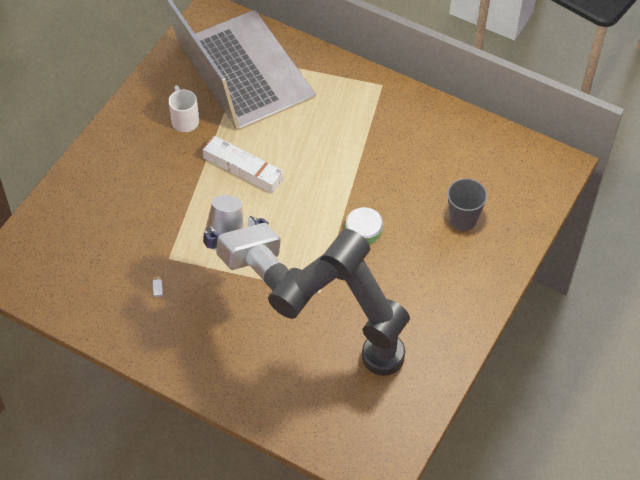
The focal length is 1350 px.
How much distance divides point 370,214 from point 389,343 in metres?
0.415

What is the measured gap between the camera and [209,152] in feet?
10.389

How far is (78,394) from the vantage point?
3629 mm

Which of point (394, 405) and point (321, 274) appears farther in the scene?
point (394, 405)

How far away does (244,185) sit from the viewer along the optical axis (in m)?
3.159

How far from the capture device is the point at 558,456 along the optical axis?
3.538 metres

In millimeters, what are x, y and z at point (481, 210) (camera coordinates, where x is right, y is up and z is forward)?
(362, 66, 3037)

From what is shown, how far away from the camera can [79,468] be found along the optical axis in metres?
3.510

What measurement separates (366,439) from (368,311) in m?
0.276

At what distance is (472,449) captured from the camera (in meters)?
3.548

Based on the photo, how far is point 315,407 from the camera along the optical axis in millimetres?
2842

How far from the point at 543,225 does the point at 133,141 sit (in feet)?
3.237

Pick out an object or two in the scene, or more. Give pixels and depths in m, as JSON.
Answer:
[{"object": "cup", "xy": [465, 203], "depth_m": 3.107}, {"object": "mug", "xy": [183, 110], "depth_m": 3.182}]

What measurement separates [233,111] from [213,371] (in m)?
0.652

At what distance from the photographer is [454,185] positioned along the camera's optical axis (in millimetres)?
3049

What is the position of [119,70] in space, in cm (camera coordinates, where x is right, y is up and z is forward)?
(-63.1, 53.4, 426.2)

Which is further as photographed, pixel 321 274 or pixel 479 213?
pixel 479 213

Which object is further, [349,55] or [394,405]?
[349,55]
